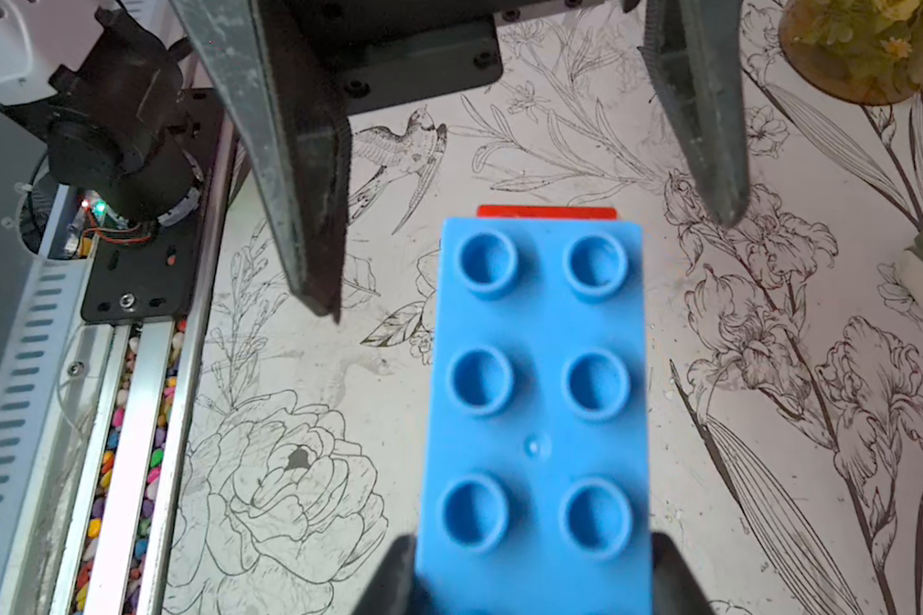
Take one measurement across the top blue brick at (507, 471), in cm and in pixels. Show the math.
Actual size ≈ 3.0 cm
Edge pixels: (425, 467), (647, 480)
Apparent size = √((647 − 425)² + (480 − 467)²) = 222 px
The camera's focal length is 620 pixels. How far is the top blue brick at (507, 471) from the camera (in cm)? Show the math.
Depth = focal length × actual size / apparent size = 620 × 3.0 / 222 = 8.4 cm
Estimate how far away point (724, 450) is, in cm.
41.5
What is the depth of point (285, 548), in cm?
37.6
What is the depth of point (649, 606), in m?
0.08
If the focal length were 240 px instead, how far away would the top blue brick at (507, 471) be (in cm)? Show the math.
Depth = focal length × actual size / apparent size = 240 × 3.0 / 222 = 3.2 cm
